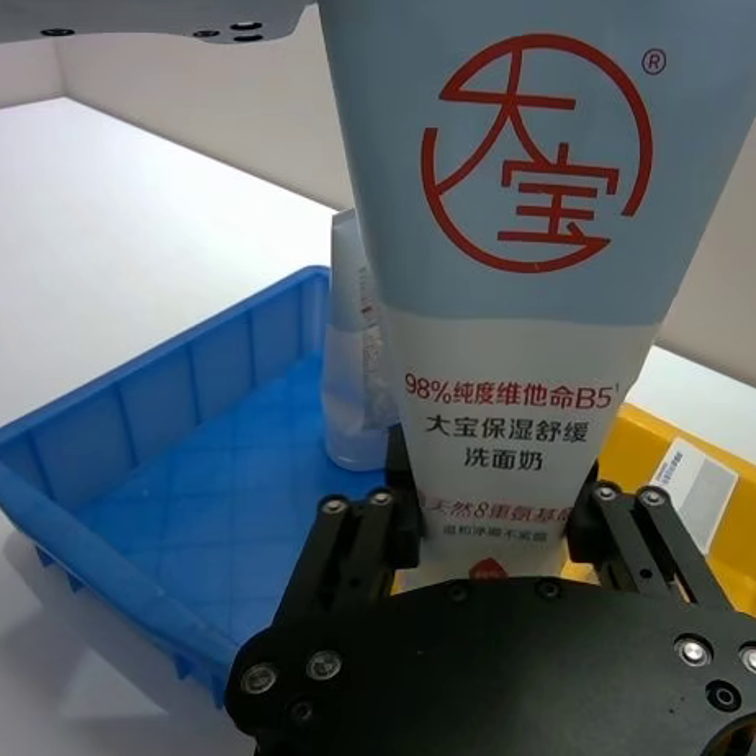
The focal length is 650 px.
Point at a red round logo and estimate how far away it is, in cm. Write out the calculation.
Location: (558, 179)
Opposite edges: (536, 35), (536, 272)
Span in pixels = 272 - 35 = 237 px
Actual span ≈ 3.6 cm
Depth = focal length * actual span / span in pixels = 650 * 3.6 / 237 = 9.9 cm
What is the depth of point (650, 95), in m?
0.088
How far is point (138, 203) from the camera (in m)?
0.594
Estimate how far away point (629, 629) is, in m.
0.113
